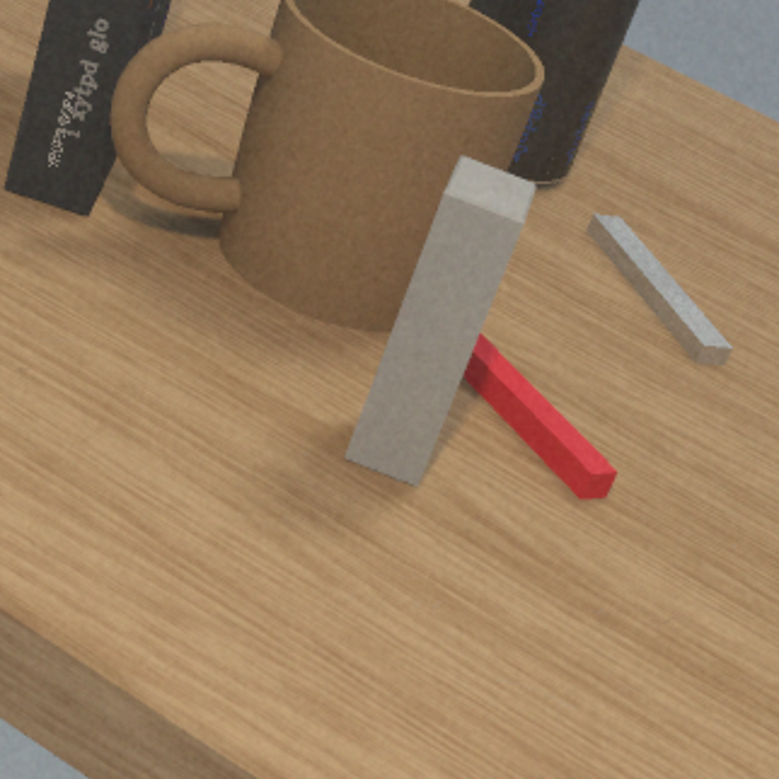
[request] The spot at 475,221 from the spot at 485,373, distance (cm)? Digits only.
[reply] 9.2
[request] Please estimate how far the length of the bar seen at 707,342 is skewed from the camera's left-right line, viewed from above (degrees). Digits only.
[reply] 68
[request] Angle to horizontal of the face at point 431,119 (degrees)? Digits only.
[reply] 90
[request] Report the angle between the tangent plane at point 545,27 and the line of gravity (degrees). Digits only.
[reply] 0
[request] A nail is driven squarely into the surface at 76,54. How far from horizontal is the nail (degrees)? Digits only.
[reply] 0
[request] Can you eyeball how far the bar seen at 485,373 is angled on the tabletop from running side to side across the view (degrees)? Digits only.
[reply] 57
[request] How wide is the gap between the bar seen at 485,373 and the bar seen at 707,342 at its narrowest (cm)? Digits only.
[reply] 8.3
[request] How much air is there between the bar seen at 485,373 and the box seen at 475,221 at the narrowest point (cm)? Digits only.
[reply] 3.0
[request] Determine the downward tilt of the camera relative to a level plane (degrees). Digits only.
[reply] 29
